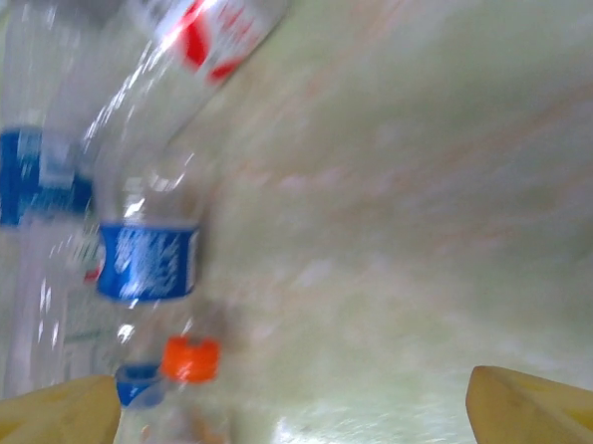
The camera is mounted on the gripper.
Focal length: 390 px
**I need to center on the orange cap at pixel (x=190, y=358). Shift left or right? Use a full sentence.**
Relative to the gripper, the orange cap at pixel (x=190, y=358) is on the left.

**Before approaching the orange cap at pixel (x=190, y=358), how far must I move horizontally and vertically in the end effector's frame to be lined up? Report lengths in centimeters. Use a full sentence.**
To line the gripper up with the orange cap at pixel (x=190, y=358) in its own frame, it should move 5.1 cm left and 6.8 cm down.

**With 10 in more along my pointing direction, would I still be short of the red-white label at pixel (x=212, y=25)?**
No.

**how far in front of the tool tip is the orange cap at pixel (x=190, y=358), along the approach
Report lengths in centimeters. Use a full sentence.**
In the gripper's forward direction, the gap from the tips to the orange cap at pixel (x=190, y=358) measures 8.7 cm.

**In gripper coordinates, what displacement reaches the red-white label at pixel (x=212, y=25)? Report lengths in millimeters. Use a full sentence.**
The fingertips will meet the red-white label at pixel (x=212, y=25) after a gripper-frame move of 41 mm left, 90 mm up and 170 mm forward.

